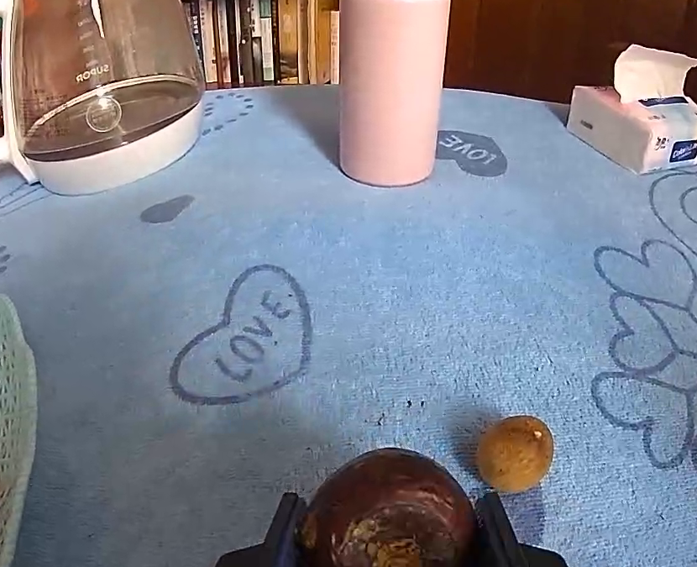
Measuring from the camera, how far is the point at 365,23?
0.27 m

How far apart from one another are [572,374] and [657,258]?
12.6 centimetres

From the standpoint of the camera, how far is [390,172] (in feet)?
1.06

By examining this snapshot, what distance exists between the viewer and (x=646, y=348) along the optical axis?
0.704 ft

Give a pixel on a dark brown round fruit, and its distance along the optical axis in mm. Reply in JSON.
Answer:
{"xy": [387, 556], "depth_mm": 90}

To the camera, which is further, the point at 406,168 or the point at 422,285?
the point at 406,168

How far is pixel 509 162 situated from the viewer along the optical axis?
1.170ft

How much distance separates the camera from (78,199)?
0.32 metres

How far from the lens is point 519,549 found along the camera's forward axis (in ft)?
0.28

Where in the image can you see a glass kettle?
[97,73]

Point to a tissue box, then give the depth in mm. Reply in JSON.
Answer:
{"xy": [645, 128], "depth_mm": 347}

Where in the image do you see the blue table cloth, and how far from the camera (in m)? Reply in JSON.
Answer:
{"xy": [435, 300], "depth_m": 0.236}

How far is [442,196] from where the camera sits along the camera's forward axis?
0.31 metres

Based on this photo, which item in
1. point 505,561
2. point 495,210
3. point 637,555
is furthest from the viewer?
point 495,210

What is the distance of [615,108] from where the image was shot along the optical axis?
368 mm

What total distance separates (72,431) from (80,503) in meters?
0.03

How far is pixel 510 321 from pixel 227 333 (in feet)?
0.41

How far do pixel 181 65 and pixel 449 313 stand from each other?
0.862 feet

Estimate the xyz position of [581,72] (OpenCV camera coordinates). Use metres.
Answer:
(0.499, -0.493, 1.005)

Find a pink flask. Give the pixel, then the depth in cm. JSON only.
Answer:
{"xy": [395, 56], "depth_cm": 27.6}

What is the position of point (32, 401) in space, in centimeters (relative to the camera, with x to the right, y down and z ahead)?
(-9.8, 3.1, 13.4)
